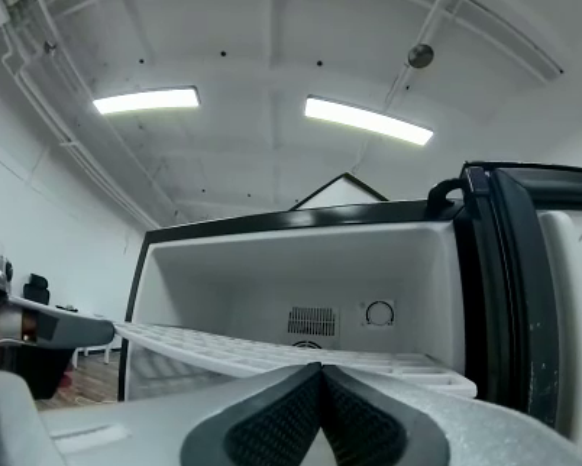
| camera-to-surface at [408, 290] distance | 28 cm |
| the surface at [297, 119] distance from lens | 278 cm |
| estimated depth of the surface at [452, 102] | 195 cm |
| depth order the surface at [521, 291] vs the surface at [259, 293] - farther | the surface at [259, 293] |
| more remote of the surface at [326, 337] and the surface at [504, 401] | the surface at [326, 337] |
